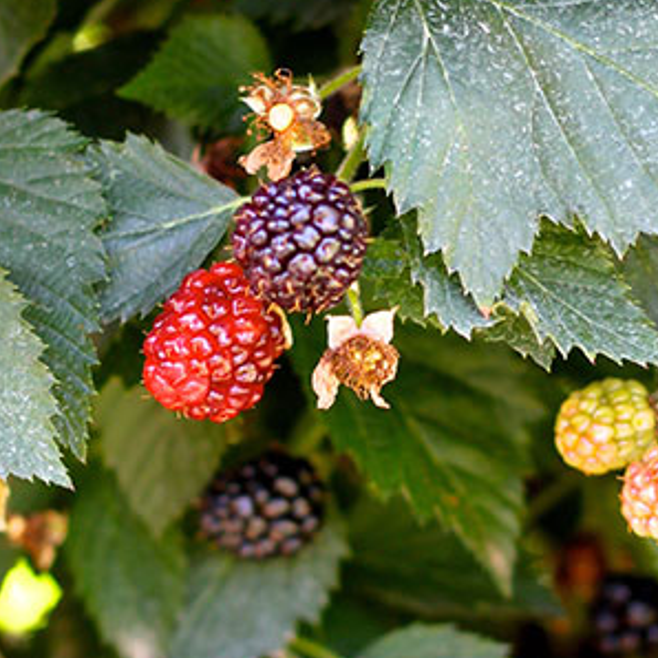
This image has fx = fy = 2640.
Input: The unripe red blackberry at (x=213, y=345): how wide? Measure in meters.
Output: 0.021 meters
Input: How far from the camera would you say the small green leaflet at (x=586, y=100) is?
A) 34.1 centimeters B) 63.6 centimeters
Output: A)
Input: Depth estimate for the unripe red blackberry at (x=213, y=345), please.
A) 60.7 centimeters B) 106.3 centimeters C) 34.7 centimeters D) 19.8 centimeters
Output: C)
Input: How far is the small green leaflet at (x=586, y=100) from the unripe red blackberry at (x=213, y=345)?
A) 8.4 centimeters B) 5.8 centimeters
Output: B)
